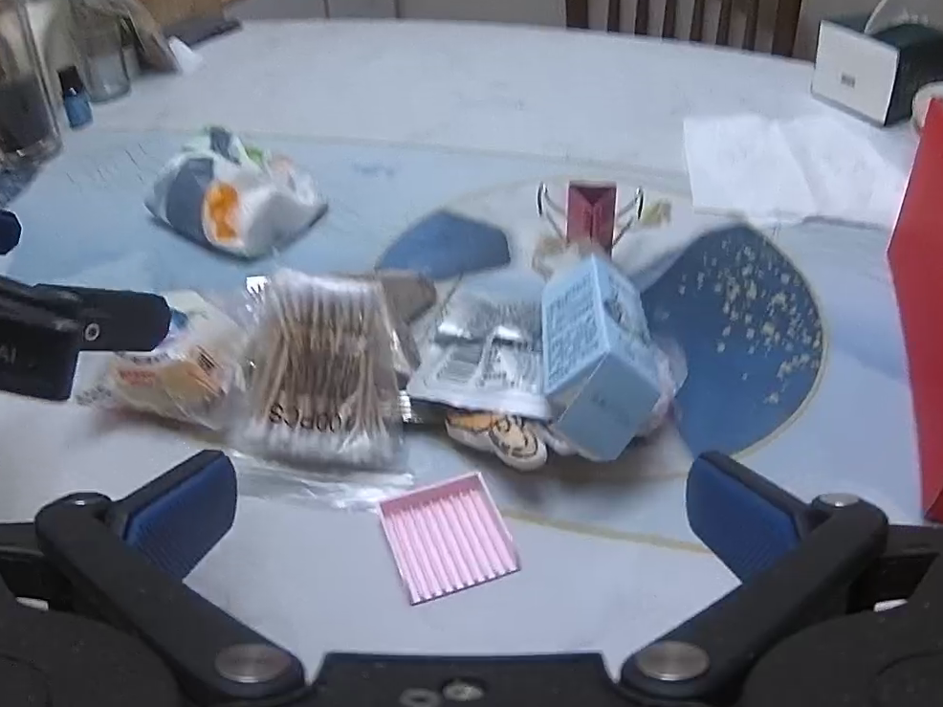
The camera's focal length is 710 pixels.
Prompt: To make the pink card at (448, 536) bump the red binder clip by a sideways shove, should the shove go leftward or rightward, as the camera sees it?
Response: Rightward.

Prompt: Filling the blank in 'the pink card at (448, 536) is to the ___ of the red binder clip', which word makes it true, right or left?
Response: Left.

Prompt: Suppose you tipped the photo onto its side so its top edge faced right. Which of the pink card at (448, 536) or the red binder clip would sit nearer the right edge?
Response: The red binder clip.

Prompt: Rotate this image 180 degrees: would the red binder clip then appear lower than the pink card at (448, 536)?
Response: Yes.

